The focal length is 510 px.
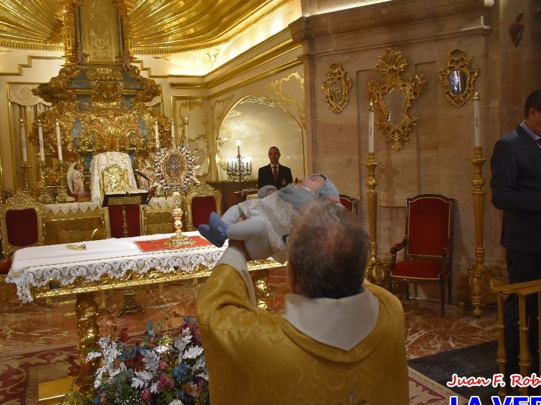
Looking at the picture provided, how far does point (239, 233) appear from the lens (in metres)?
1.54

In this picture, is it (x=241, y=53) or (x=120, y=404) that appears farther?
(x=241, y=53)

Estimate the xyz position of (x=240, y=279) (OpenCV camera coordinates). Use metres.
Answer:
(-0.09, 0.23, 1.51)

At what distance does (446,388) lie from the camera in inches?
134

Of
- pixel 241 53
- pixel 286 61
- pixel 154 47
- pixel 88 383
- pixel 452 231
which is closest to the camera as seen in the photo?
pixel 88 383

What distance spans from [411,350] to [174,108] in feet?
31.4

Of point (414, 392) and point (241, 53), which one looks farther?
point (241, 53)

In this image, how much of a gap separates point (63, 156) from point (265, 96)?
4067 millimetres

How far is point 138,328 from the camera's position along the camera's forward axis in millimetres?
4920

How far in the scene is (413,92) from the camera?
17.9 feet

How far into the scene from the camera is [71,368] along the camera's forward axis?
10.3ft

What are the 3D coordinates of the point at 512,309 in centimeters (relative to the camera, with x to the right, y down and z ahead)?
(145, 64, 307)

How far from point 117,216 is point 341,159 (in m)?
2.97

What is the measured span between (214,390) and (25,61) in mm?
11841

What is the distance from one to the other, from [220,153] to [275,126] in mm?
1665

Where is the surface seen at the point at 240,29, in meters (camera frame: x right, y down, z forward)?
(-0.64, -3.74, 11.02)

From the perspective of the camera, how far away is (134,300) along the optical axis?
557 cm

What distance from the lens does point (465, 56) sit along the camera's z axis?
512 centimetres

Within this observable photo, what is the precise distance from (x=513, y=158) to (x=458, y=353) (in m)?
1.67

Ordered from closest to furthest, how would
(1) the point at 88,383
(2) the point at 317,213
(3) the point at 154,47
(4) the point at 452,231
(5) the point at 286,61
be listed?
(2) the point at 317,213, (1) the point at 88,383, (4) the point at 452,231, (5) the point at 286,61, (3) the point at 154,47

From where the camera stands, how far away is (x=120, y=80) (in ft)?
33.2

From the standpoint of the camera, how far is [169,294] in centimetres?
622

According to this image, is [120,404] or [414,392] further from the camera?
[414,392]
